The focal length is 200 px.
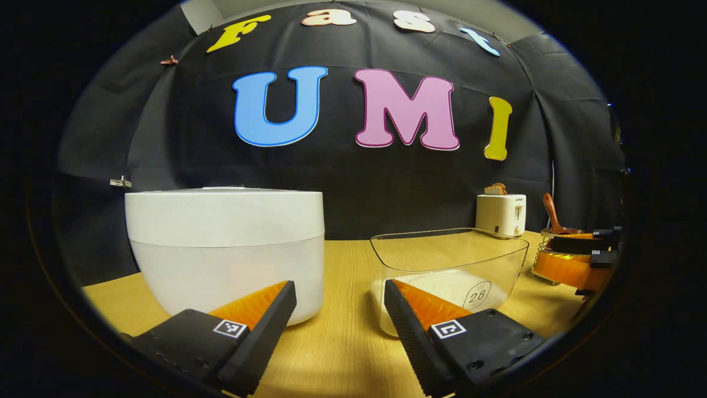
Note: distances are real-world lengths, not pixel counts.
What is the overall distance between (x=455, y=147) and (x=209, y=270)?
0.697m

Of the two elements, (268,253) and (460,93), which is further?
(460,93)

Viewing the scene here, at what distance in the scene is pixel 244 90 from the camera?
46.7cm

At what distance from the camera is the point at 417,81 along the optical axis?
1.640 ft

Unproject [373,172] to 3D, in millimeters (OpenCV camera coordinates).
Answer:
(60, -92, 580)

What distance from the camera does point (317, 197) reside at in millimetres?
190

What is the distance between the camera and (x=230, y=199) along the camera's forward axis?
13.1 centimetres

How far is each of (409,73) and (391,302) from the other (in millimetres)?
689

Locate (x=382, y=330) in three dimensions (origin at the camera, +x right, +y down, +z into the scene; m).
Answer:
(0.040, 0.190, 0.191)

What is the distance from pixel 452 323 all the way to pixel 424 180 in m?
0.581

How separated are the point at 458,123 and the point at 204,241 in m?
0.724

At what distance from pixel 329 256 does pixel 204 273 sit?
0.381m

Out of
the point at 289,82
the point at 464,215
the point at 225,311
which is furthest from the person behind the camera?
the point at 464,215

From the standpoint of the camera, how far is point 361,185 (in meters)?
0.589

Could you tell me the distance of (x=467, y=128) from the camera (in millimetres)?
553

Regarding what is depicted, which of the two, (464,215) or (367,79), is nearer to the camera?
(367,79)

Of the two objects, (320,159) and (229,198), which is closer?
(229,198)

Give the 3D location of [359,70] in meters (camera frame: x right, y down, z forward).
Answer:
(0.025, -0.457, 0.484)

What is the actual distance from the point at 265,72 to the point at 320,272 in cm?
68.3

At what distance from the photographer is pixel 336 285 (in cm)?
32.6

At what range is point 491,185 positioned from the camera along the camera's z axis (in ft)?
2.042

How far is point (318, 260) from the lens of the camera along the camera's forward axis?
0.657 ft

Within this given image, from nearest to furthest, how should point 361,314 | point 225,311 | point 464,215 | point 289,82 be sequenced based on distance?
point 225,311
point 361,314
point 289,82
point 464,215
